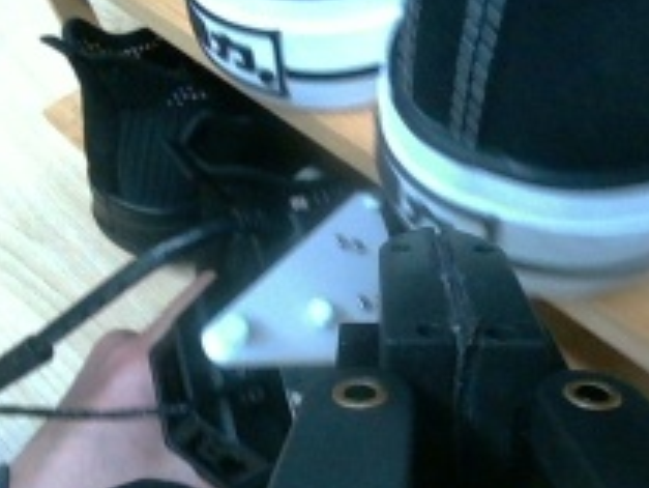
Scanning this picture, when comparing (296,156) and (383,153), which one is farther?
(296,156)

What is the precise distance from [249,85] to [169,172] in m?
0.172

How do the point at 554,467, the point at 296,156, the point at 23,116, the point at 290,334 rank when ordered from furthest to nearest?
1. the point at 23,116
2. the point at 296,156
3. the point at 290,334
4. the point at 554,467

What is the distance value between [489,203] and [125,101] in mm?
226

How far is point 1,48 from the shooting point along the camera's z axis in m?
0.493

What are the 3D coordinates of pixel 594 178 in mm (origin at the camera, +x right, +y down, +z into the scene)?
(46, -11, 111)

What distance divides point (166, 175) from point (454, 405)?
262 millimetres

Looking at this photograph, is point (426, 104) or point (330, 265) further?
point (330, 265)

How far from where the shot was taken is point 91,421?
236mm

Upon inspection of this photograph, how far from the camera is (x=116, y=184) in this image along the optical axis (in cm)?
32.8

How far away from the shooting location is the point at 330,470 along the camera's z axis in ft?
0.203

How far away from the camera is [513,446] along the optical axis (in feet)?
0.261

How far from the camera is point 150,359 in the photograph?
9.04 inches

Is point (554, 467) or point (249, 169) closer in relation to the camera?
point (554, 467)

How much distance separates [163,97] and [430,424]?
0.813ft

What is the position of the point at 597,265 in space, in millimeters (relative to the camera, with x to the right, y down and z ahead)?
(51, 4, 122)

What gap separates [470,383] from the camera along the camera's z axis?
0.257ft

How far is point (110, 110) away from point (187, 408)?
0.151m

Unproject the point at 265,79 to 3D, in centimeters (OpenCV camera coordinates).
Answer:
(-1.3, -3.6, 15.1)

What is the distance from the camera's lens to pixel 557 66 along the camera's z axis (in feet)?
0.335

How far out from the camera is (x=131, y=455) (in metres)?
0.233

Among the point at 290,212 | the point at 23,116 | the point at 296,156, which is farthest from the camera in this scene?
the point at 23,116

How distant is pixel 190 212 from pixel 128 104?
0.061 metres
